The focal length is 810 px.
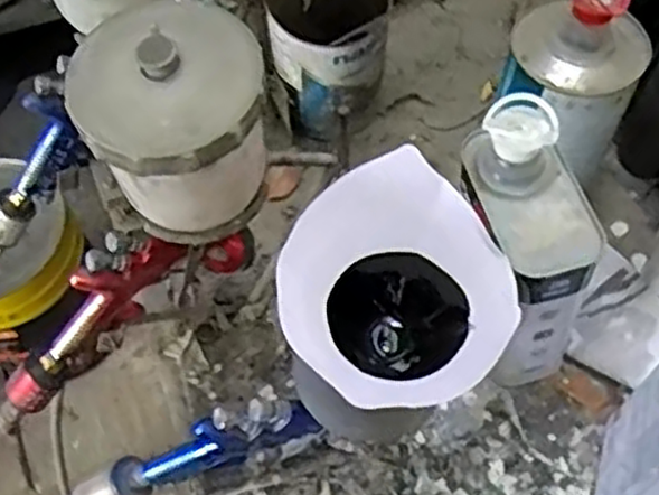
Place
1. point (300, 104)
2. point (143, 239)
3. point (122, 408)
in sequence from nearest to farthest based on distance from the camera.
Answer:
point (143, 239), point (300, 104), point (122, 408)

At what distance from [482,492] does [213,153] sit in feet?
1.114

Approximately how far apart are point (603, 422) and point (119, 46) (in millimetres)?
447

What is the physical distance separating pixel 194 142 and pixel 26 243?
88.8cm

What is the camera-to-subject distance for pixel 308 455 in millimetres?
602

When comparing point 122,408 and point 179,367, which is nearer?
point 179,367

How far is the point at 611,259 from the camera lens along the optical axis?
640mm

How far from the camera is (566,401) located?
0.636 m

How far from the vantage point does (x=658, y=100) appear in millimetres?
701

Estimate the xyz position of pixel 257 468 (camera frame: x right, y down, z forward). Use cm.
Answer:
(-5.5, 16.8, 60.6)

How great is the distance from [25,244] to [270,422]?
2.662 feet

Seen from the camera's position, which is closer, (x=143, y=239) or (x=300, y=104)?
(x=143, y=239)

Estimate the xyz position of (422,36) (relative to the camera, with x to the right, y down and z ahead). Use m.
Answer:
(0.093, -0.213, 0.839)

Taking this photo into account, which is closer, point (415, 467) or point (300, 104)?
point (415, 467)

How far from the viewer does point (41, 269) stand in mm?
1196

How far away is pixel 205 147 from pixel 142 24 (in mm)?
74

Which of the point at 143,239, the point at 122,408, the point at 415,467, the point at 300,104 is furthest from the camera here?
the point at 122,408

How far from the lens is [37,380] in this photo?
0.632 metres

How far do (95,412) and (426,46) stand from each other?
0.944m

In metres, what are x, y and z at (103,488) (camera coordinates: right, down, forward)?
(-0.175, 0.186, 0.610)

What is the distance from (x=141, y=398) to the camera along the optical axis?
1411 mm

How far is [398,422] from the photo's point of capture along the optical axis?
453 mm

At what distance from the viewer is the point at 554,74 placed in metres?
0.601
